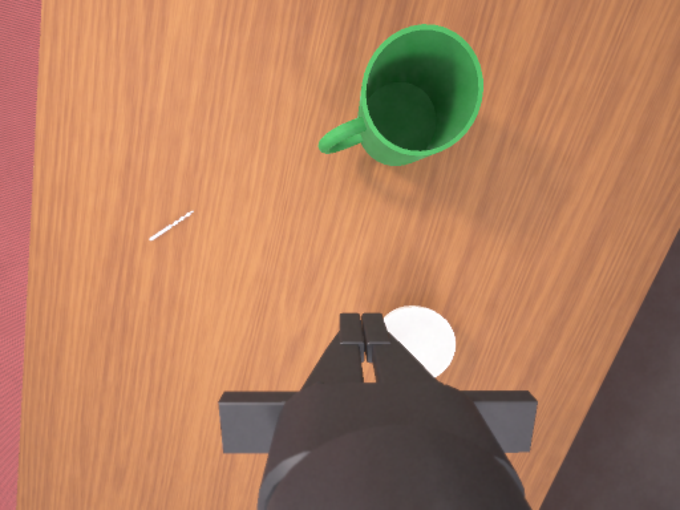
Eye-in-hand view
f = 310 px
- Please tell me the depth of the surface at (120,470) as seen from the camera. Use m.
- 0.386 m.
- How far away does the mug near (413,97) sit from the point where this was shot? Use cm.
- 28.6 cm.
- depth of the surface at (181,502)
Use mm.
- 394 mm.
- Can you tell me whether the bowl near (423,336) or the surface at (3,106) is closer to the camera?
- The bowl near (423,336).
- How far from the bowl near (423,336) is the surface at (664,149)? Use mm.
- 287 mm.
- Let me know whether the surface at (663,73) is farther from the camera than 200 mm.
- Yes.
